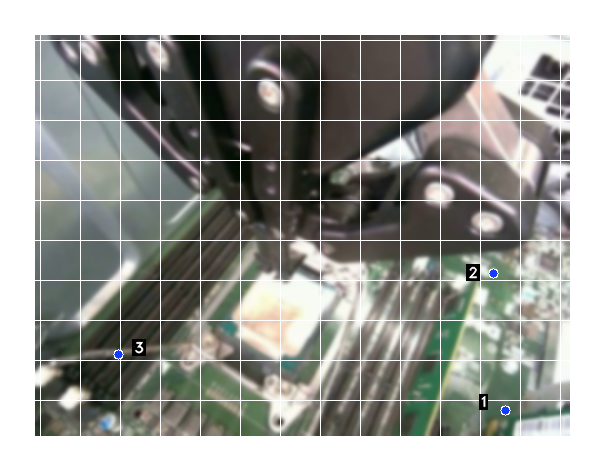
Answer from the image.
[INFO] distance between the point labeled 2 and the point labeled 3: 22.1 centimeters.
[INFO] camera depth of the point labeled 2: 20.5 centimeters.
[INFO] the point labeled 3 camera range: 17.0 centimeters.
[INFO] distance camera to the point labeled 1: 16.2 centimeters.
